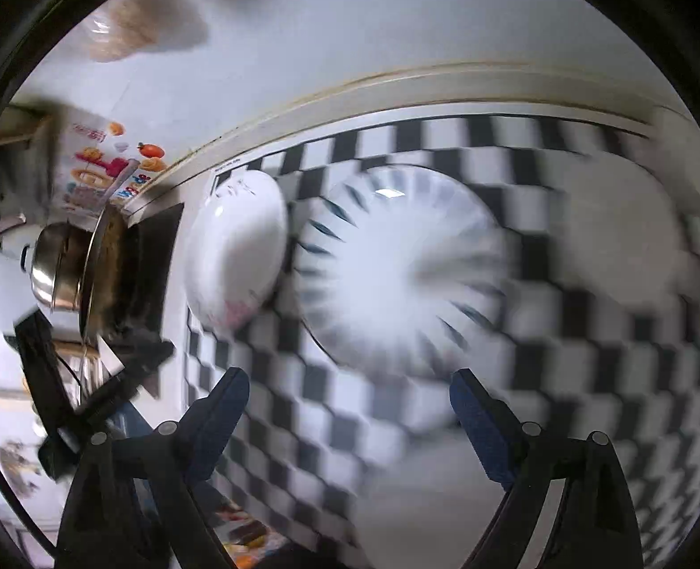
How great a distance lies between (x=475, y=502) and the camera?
16.3 cm

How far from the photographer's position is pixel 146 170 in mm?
441

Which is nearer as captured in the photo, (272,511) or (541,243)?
(541,243)

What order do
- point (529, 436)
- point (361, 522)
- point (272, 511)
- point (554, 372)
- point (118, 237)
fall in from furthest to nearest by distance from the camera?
1. point (118, 237)
2. point (272, 511)
3. point (361, 522)
4. point (554, 372)
5. point (529, 436)

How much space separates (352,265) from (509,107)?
235 millimetres

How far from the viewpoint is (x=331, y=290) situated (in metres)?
0.260

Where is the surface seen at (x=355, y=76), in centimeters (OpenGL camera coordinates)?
(0.7, 22.6, -23.5)

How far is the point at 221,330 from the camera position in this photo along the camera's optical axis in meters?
0.332

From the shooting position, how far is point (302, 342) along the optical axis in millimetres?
268

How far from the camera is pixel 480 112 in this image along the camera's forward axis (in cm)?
21.5

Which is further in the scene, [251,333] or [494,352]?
[251,333]

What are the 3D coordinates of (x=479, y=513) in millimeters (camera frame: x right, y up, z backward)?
(116, -200, -158)

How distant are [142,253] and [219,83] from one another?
1.175 feet

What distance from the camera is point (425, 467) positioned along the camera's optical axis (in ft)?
0.631

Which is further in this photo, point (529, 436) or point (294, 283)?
point (294, 283)

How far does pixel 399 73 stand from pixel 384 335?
0.264m

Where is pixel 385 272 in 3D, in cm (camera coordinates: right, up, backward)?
(3.1, 1.0, -23.9)

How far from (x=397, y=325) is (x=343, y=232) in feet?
0.340

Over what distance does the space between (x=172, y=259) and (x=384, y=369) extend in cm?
43.9

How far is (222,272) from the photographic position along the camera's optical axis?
34.9cm

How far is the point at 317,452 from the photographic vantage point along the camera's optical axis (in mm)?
241

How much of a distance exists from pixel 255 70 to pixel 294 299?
10.50 inches

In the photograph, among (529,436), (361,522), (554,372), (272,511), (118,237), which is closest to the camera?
(529,436)
